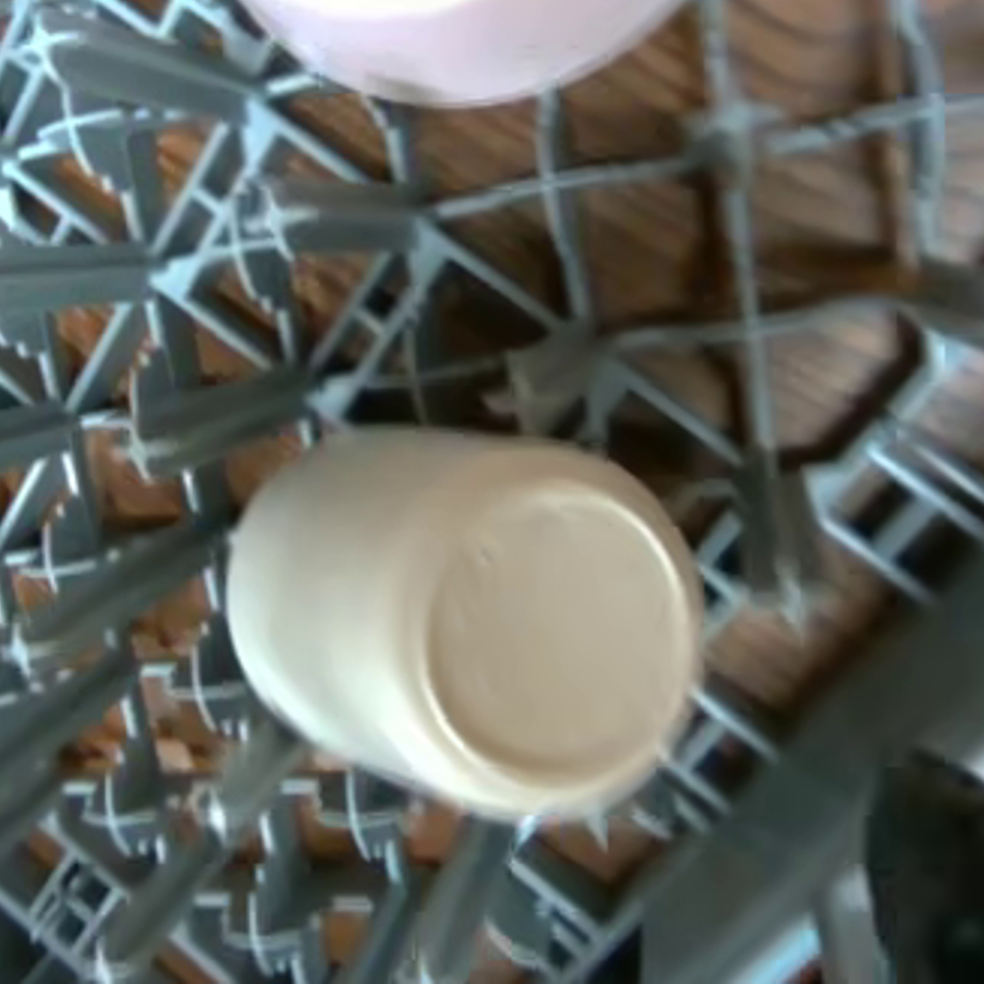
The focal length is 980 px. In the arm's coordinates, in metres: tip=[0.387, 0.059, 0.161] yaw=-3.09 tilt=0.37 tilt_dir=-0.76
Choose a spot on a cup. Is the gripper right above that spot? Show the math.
Cup: pixel (461, 618)
Where the gripper would land: (504, 607)
Gap right in the image ~ -0.006 m
Gap up in the image ~ -0.001 m
Image right, in the arm's axes = (cos(yaw), sin(yaw)) = (cos(-3.09), sin(-3.09)) = (-0.999, -0.052)
Image up, in the arm's axes = (-sin(yaw), cos(yaw)) = (0.052, -0.999)
Move = gap right * image right + gap up * image up = -0.006 * (-0.999, -0.052) + (-0.001) * (0.052, -0.999) = (0.006, 0.001) m
Goal = tip + move = (0.387, 0.059) + (0.006, 0.001) = (0.393, 0.060) m
Distance to move = sqrt(0.006**2 + 0.001**2) = 0.006 m
Lined up (within 0.02 m)? 0.006 < 0.02, so yes
